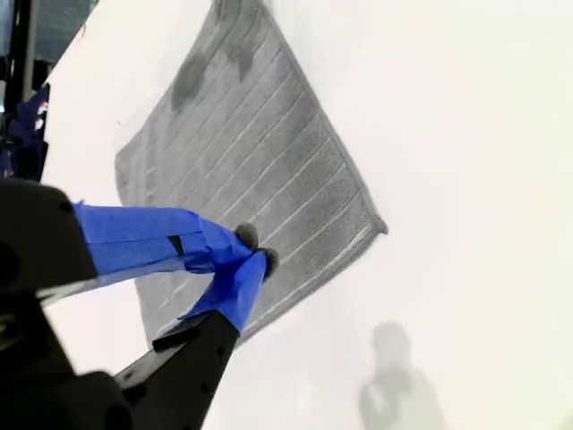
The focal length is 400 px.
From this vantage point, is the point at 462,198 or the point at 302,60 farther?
the point at 302,60

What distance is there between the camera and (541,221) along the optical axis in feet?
0.632

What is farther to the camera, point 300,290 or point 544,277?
point 300,290

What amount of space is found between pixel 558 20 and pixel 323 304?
20.5cm

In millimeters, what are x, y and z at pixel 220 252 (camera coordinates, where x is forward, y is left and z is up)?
(115, 20, -11)

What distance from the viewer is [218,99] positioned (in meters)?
0.403

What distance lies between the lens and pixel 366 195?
260 mm

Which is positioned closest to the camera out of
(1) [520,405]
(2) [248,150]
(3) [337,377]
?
(1) [520,405]

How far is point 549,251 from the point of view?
0.188m

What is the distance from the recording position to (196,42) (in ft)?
1.519

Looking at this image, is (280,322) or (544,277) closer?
(544,277)

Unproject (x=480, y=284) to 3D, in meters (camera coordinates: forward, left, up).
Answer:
(0.205, -0.096, -0.035)

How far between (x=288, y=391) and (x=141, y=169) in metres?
0.343

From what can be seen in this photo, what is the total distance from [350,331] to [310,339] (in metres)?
0.033

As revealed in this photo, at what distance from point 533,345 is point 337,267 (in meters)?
0.115

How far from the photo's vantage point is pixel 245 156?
35.2 cm

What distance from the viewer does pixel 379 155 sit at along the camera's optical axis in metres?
0.262

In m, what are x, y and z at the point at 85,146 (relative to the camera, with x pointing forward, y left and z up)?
(0.720, 0.361, 0.120)

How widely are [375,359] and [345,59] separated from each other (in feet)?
0.684

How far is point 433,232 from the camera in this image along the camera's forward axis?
0.227 meters

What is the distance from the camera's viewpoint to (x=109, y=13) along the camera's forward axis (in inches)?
30.94

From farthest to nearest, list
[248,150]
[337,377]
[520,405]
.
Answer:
[248,150]
[337,377]
[520,405]

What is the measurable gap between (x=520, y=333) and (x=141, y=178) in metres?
0.440
